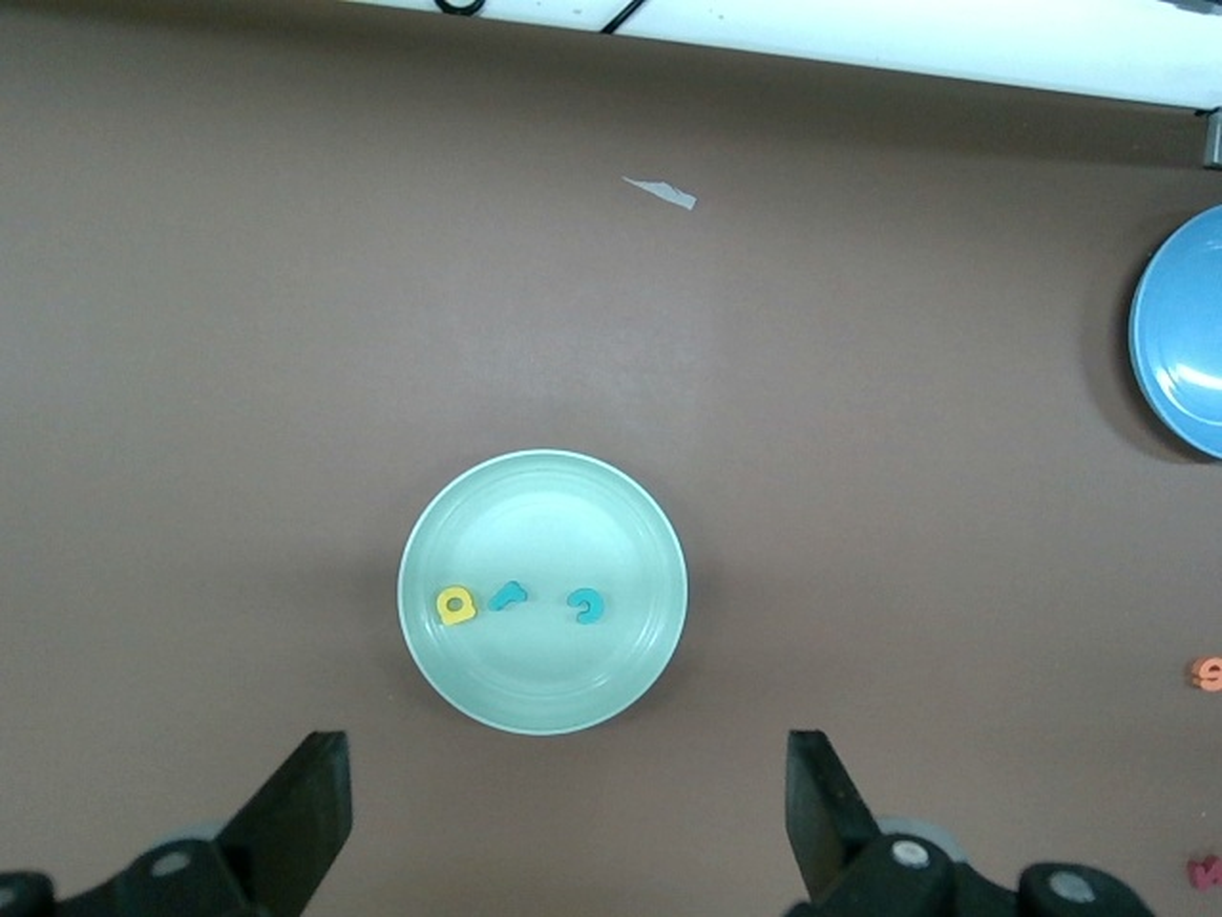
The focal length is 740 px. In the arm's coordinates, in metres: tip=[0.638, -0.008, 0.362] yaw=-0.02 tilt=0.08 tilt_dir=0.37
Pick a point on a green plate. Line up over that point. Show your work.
Green plate: at (558, 524)
Going straight down, the gripper lands at: (565, 526)
Gap right in the picture ~ -0.005 m
Gap up in the picture ~ 0.001 m
Picture right, in the arm's axes = (cos(yaw), sin(yaw)) = (cos(-0.02), sin(-0.02)) = (1.000, -0.020)
Picture up, in the arm's axes = (-sin(yaw), cos(yaw)) = (0.020, 1.000)
Move = gap right * picture right + gap up * picture up = -0.005 * (1.000, -0.020) + 0.001 * (0.020, 1.000) = (-0.005, 0.001) m
New position = tip + move = (0.638, -0.008) + (-0.005, 0.001) = (0.633, -0.007) m
Distance to move = sqrt((-0.005)**2 + 0.001**2) = 0.005 m
Lined up before the move (within 0.02 m)? 0.005 < 0.02, so yes
